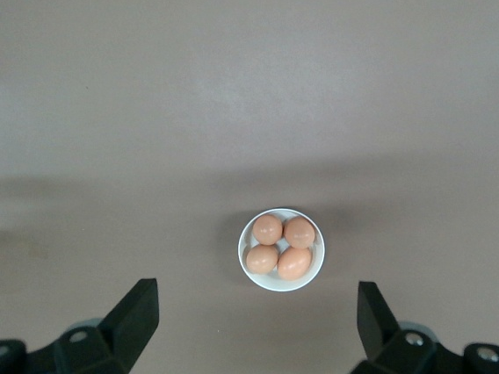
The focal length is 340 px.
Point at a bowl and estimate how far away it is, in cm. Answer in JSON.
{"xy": [270, 281], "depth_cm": 48.7}
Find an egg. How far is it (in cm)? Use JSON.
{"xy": [295, 260], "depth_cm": 47.0}
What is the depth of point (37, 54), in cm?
48.2
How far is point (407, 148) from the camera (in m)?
0.497
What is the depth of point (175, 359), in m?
0.537
